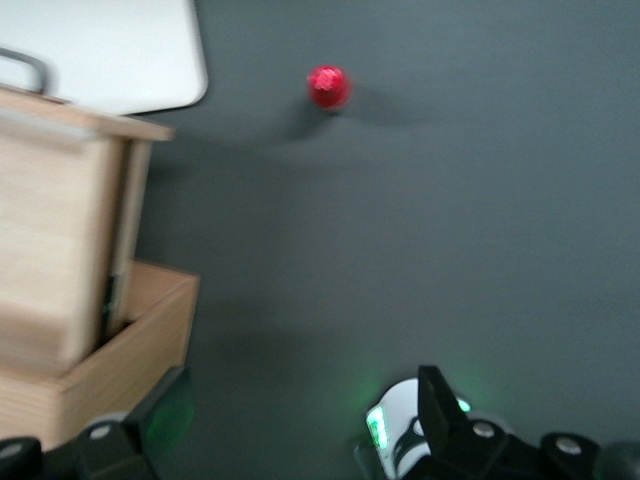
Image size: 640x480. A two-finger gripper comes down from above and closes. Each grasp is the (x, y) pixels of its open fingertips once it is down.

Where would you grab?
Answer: [[302, 91], [352, 85]]

